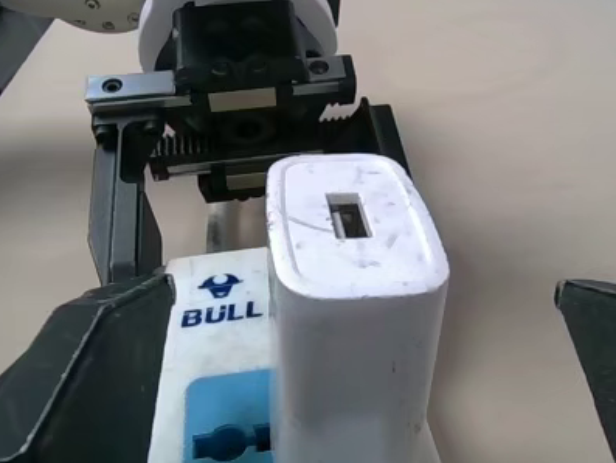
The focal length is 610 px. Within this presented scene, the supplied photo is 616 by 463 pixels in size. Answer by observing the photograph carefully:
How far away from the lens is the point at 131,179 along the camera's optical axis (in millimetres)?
166

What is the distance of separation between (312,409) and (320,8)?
14.7cm

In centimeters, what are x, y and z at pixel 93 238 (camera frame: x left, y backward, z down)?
(5.4, -15.7, 0.2)

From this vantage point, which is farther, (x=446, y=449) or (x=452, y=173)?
(x=452, y=173)

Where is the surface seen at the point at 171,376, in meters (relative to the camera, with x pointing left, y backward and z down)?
(0.030, -0.136, 0.032)

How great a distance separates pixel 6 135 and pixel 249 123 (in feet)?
0.61

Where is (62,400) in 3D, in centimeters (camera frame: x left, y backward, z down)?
(2.5, -6.3, 1.7)

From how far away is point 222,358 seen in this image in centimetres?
13.9

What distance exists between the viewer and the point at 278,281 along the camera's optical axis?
8.6cm

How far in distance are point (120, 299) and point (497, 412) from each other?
0.364 feet

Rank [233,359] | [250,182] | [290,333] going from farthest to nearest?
[250,182] > [233,359] > [290,333]

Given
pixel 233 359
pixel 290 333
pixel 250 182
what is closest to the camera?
pixel 290 333

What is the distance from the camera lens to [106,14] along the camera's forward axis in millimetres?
251

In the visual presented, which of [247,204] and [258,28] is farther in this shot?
[247,204]

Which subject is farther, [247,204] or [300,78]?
[247,204]

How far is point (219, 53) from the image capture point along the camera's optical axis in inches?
6.64

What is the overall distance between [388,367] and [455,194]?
162 mm

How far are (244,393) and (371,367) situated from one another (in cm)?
5.0

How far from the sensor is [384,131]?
0.599 feet

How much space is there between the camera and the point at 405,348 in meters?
0.09

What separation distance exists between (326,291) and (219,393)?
0.189 ft

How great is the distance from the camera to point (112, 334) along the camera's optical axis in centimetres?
7.8

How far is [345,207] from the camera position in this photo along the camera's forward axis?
0.333ft
